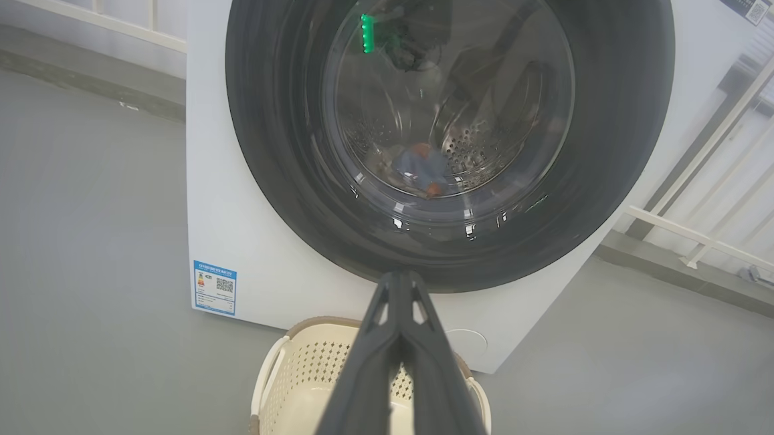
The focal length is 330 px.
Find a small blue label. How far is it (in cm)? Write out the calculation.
Pixel: (215, 280)
Opposite edges: (194, 286), (236, 289)
Size in pixels = sqrt((236 - 194)^2 + (289 - 286)^2) = 42 px
True size ≈ 6.9 cm
Depth = focal length * true size / size in pixels = 330 * 6.9 / 42 = 54.2 cm
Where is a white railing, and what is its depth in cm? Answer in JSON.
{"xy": [93, 16], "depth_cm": 91.9}
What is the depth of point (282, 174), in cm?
38.7
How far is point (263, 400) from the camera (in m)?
0.368
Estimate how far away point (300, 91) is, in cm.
36.3
